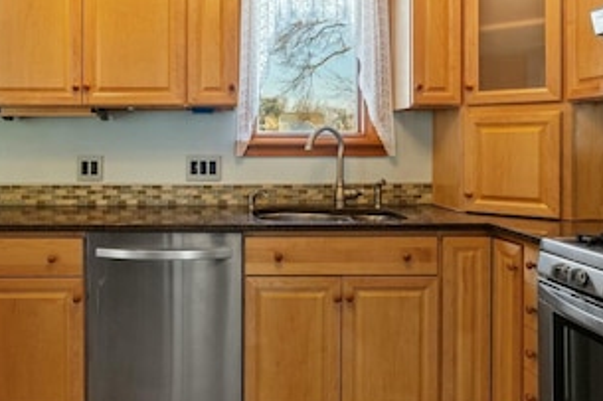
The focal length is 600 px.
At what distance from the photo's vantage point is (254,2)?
292 cm

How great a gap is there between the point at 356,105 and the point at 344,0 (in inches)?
21.0

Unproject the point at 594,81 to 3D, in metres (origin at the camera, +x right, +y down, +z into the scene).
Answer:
(1.06, -0.45, 2.36)

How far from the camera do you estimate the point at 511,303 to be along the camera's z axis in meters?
2.45

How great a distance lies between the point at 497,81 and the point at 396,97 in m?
0.47

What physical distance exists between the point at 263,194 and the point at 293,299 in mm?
690

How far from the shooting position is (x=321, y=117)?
309 cm

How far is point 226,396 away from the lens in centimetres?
244

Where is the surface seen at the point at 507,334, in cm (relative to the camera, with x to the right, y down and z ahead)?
(77, 50, 248)

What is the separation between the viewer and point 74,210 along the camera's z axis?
9.07ft

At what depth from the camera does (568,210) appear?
8.34ft

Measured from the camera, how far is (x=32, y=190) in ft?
9.16

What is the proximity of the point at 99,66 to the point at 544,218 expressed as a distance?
195cm

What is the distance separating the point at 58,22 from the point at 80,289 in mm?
1148

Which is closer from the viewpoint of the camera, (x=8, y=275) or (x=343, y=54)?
(x=8, y=275)

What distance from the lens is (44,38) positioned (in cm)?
243

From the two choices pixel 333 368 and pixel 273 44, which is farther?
pixel 273 44

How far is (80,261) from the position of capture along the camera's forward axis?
230 cm

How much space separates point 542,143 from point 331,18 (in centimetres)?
116

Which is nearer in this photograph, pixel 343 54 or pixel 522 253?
pixel 522 253

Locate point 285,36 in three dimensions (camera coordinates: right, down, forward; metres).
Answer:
(-0.09, -0.84, 3.01)
